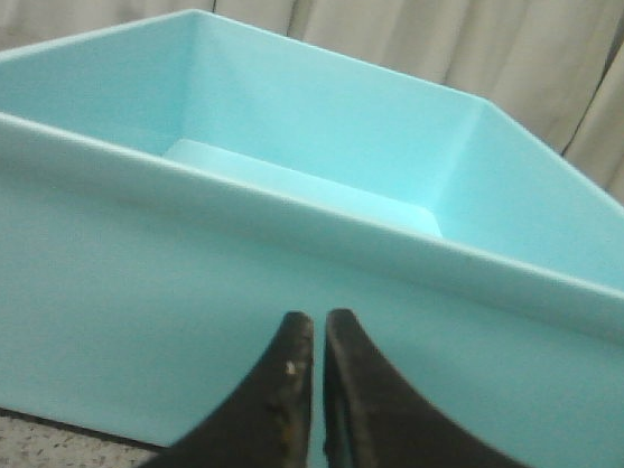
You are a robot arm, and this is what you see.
Measured from the camera, the surface at (348, 323) is 10.5 cm away.
Measured from the camera, the surface at (267, 104) is 42.9 cm away.
Measured from the camera, the surface at (142, 430) is 17.8 cm away.
